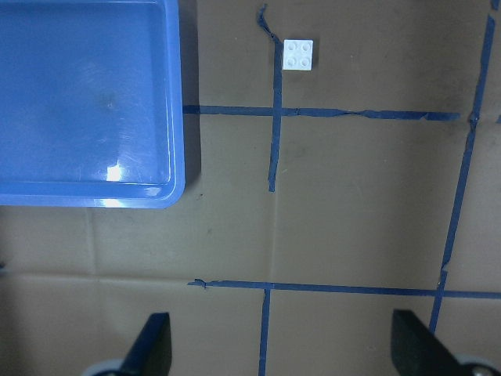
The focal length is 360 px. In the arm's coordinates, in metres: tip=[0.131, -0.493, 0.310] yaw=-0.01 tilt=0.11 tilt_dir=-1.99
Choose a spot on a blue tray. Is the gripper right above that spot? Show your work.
Blue tray: pixel (91, 106)
Spot straight below the gripper: (272, 181)
Gap right in the picture ≈ -0.224 m
Gap up in the picture ≈ 0.100 m
Picture right, in the arm's axes = (cos(yaw), sin(yaw)) = (cos(-0.01), sin(-0.01)) = (1.000, -0.010)
Picture up, in the arm's axes = (-sin(yaw), cos(yaw)) = (0.010, 1.000)
Move = gap right × picture right + gap up × picture up = -0.224 × (1.000, -0.010) + 0.100 × (0.010, 1.000) = (-0.223, 0.102) m
Target = tip + move = (0.131, -0.493) + (-0.223, 0.102) = (-0.092, -0.391) m
Length of the move = √((-0.223)² + 0.102²) = 0.245 m
Lined up (within 0.02 m)? 0.245 ≥ 0.02, so no
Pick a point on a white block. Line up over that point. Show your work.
White block: pixel (298, 51)
Spot straight below the gripper: (272, 181)
Gap right in the picture ≈ 0.031 m
Gap up in the picture ≈ 0.152 m
Picture right, in the arm's axes = (cos(yaw), sin(yaw)) = (cos(-0.01), sin(-0.01)) = (1.000, -0.010)
Picture up, in the arm's axes = (-sin(yaw), cos(yaw)) = (0.010, 1.000)
Move = gap right × picture right + gap up × picture up = 0.031 × (1.000, -0.010) + 0.152 × (0.010, 1.000) = (0.033, 0.152) m
Target = tip + move = (0.131, -0.493) + (0.033, 0.152) = (0.164, -0.341) m
Length of the move = √(0.033² + 0.152²) = 0.156 m
Lined up before moving (within 0.02 m)? 0.156 ≥ 0.02, so no
